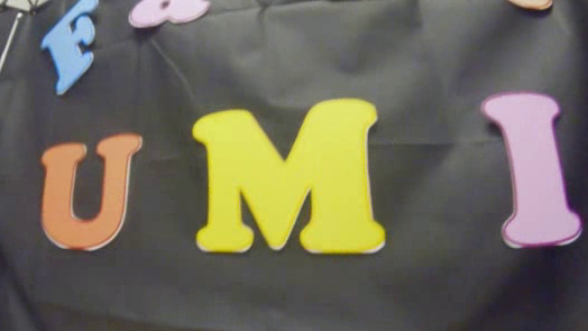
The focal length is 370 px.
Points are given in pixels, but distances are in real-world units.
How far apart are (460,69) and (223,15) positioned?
53.3 centimetres

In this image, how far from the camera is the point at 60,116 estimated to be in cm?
82.2

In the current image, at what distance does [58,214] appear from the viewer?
28.89 inches

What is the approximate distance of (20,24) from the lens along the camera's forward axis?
101.5cm

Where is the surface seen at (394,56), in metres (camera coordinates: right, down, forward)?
(0.205, -0.245, 0.657)

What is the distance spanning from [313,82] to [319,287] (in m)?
0.43

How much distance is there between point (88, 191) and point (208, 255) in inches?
14.04

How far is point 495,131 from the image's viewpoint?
567 millimetres

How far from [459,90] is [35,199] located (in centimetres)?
103.5

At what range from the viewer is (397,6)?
2.207ft

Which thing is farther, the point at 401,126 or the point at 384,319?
the point at 401,126

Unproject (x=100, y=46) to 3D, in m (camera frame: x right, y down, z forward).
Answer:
(-0.506, -0.411, 0.855)

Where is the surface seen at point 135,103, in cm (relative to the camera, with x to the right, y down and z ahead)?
(-35.9, -17.8, 77.2)

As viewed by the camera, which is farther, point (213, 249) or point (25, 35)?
point (25, 35)

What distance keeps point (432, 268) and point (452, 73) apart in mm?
399

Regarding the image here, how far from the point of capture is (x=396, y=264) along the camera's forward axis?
1.858 ft

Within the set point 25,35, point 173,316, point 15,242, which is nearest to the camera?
point 173,316

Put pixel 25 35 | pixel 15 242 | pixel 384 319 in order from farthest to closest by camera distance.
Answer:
pixel 25 35
pixel 15 242
pixel 384 319

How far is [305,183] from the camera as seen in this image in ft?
2.10

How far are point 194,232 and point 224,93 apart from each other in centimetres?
32.9

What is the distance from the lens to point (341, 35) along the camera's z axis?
694 millimetres

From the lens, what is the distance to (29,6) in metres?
1.04
